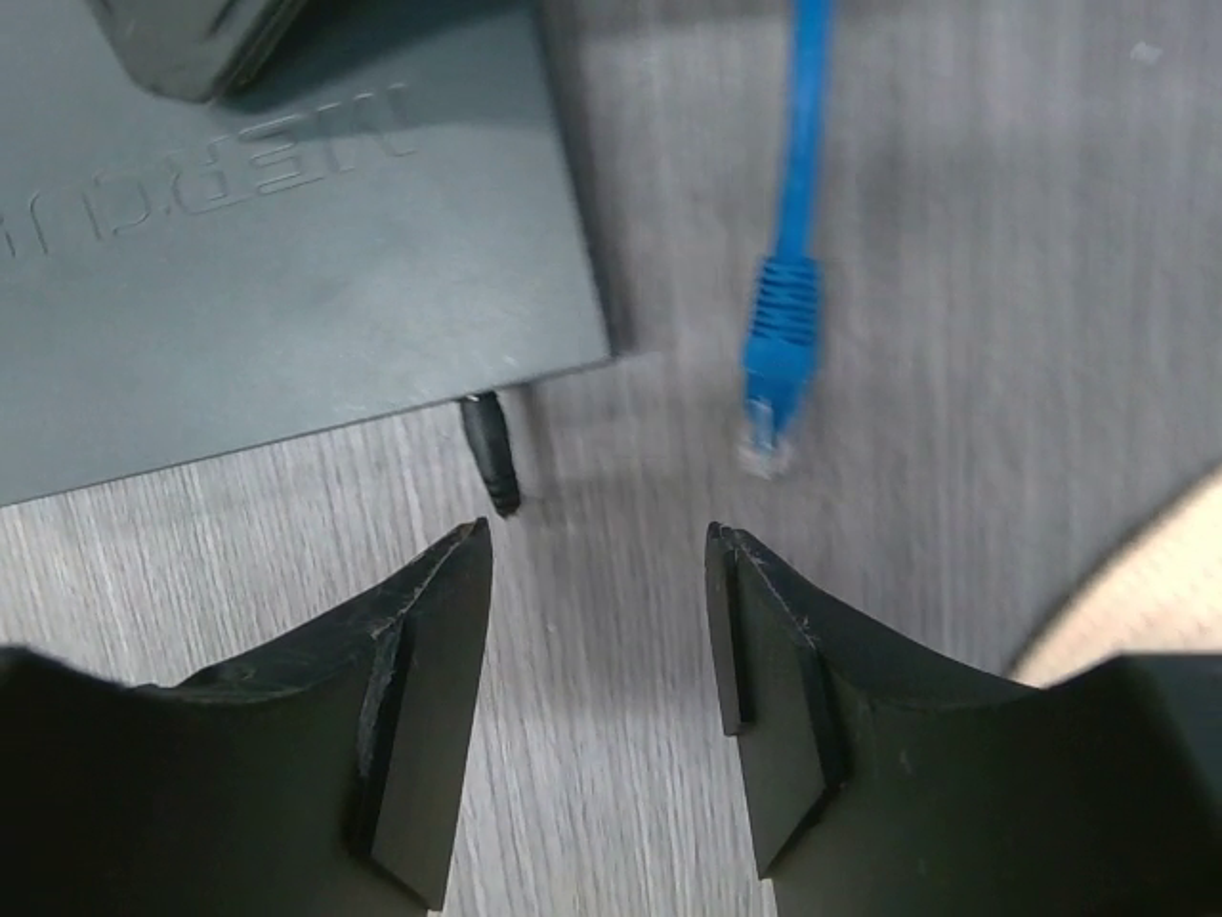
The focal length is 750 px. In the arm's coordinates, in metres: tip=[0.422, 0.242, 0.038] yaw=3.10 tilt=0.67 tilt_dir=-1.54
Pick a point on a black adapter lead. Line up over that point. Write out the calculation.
Black adapter lead: pixel (493, 453)
Spot straight below the gripper: (607, 516)
Error right in the image ≈ -0.022 m
Error up in the image ≈ 0.019 m
Image right, in the arm's axes = (cos(yaw), sin(yaw)) = (cos(3.10), sin(3.10)) = (-0.999, 0.042)
Image up, in the arm's axes = (-sin(yaw), cos(yaw)) = (-0.042, -0.999)
Move = error right · image right + error up · image up = -0.022 · (-0.999, 0.042) + 0.019 · (-0.042, -0.999) = (0.021, -0.020) m
Target = tip + move = (0.422, 0.242) + (0.021, -0.020) = (0.443, 0.222) m
Distance to move = √(0.021² + (-0.020)²) = 0.029 m
Lined up before the move (within 0.02 m)? 0.029 ≥ 0.02, so no
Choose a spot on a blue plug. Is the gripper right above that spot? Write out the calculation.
Blue plug: pixel (779, 362)
Spot straight below the gripper: (607, 516)
Error right in the image ≈ 0.034 m
Error up in the image ≈ 0.037 m
Image right, in the arm's axes = (cos(yaw), sin(yaw)) = (cos(3.10), sin(3.10)) = (-0.999, 0.042)
Image up, in the arm's axes = (-sin(yaw), cos(yaw)) = (-0.042, -0.999)
Move = error right · image right + error up · image up = 0.034 · (-0.999, 0.042) + 0.037 · (-0.042, -0.999) = (-0.036, -0.036) m
Target = tip + move = (0.422, 0.242) + (-0.036, -0.036) = (0.386, 0.206) m
Distance to move = √((-0.036)² + (-0.036)²) = 0.051 m
Lined up (within 0.02 m)? 0.051 ≥ 0.02, so no
